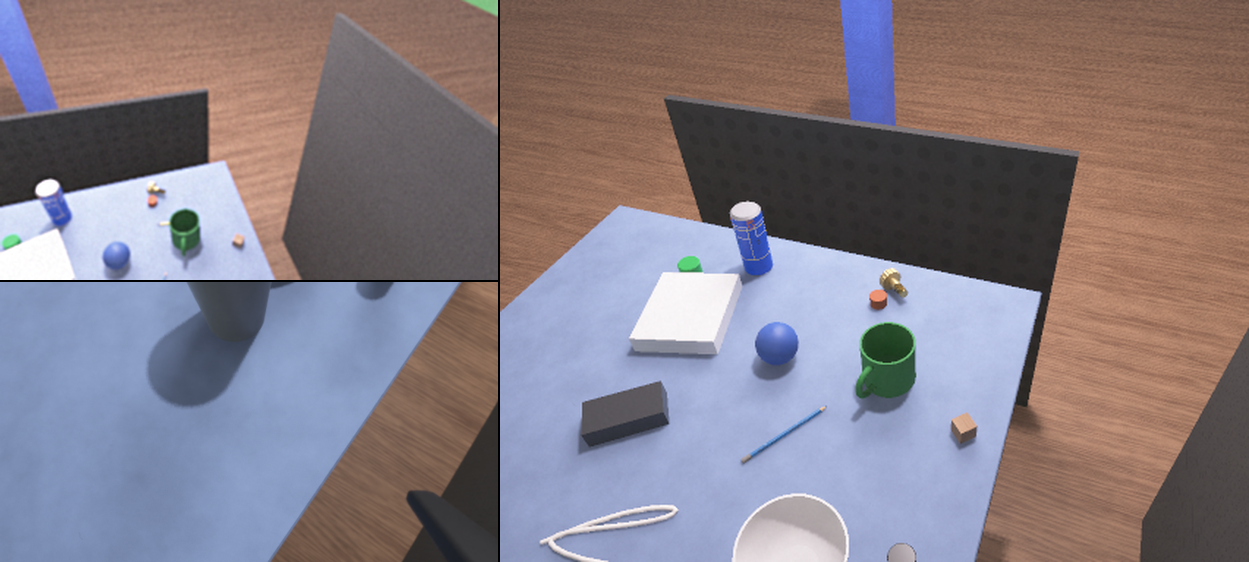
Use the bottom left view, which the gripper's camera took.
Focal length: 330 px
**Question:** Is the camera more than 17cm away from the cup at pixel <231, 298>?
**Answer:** Yes.

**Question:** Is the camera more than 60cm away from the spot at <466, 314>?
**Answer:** Yes.

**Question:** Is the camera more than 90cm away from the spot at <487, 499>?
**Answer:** No.

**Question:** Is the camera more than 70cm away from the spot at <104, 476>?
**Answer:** No.

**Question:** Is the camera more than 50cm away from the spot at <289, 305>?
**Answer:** No.

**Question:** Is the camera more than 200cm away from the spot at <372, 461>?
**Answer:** No.

